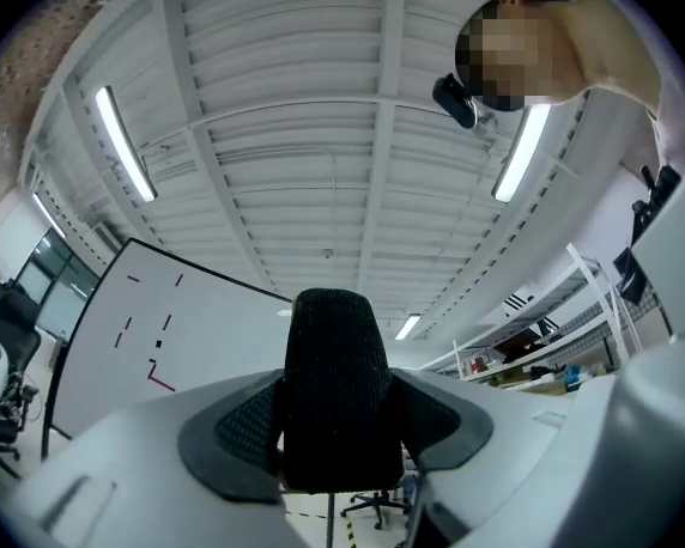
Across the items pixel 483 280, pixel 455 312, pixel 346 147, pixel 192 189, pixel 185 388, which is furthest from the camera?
pixel 455 312

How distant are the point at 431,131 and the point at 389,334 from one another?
4.319m

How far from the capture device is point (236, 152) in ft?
4.491

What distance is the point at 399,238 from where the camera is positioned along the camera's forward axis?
2.162m

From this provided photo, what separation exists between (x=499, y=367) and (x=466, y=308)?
5.693 feet

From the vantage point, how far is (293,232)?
2158 mm

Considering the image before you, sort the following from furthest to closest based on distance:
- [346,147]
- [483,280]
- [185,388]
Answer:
[483,280] > [346,147] > [185,388]

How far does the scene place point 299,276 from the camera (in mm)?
2878

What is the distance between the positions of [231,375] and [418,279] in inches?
109.37

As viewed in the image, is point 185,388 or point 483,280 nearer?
point 185,388

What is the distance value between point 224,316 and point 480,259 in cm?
285.8

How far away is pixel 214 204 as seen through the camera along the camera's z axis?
1.557 meters

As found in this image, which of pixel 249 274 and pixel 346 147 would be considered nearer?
pixel 346 147

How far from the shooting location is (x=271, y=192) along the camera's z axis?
1.722 metres

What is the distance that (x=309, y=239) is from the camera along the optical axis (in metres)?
2.241

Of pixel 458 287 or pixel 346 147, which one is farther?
pixel 458 287

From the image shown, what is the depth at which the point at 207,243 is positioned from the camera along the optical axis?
229.0 cm

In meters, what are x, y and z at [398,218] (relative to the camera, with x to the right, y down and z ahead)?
(0.617, -0.623, 1.935)

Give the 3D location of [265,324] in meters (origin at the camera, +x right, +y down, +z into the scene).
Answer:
(-0.366, 0.239, 0.793)

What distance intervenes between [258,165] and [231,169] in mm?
293

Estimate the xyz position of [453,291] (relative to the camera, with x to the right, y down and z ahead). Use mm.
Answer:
(1883, 277, 2797)

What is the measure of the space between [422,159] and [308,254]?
5.727 feet

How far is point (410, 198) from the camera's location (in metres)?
1.728
